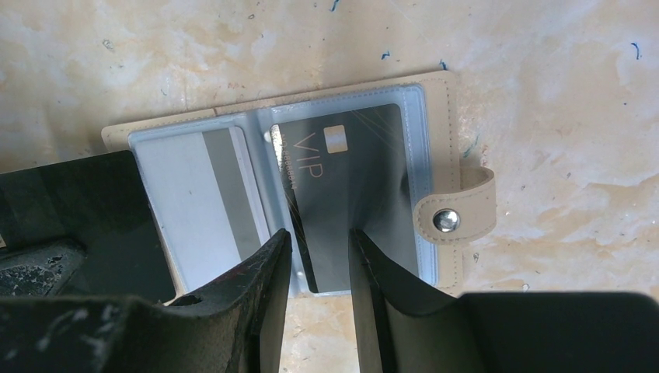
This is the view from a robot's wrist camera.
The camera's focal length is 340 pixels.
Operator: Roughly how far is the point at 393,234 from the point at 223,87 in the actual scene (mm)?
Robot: My estimate is 103 millimeters.
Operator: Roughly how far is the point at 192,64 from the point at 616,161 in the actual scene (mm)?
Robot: My estimate is 184 millimeters.
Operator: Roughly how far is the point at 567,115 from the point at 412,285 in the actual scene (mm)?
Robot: My estimate is 104 millimeters.
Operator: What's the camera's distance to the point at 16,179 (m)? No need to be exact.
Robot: The point at 16,179 sits about 0.14 meters away.
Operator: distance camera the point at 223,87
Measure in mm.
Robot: Estimated at 148 millimeters.
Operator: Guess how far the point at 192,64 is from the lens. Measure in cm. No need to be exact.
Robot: I'd say 15 centimeters.
